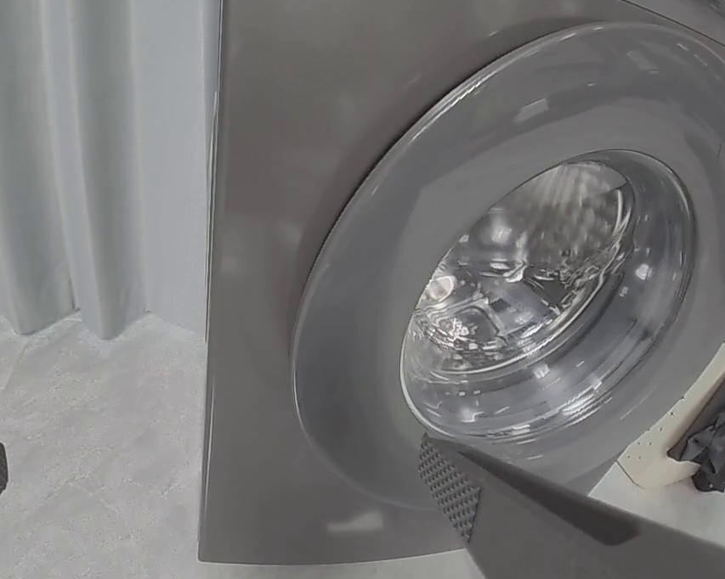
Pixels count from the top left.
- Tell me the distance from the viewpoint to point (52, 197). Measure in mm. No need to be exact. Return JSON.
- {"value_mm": 710}
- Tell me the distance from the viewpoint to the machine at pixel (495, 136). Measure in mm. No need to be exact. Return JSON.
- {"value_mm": 265}
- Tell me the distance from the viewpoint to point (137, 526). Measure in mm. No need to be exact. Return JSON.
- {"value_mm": 564}
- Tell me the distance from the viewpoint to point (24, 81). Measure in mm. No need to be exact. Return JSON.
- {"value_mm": 561}
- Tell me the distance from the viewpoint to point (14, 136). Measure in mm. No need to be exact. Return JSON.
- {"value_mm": 589}
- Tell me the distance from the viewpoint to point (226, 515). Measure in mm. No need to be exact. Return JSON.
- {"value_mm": 472}
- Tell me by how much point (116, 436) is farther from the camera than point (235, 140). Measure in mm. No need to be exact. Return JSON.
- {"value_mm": 427}
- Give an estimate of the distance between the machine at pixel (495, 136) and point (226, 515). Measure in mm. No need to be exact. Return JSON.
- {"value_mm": 467}
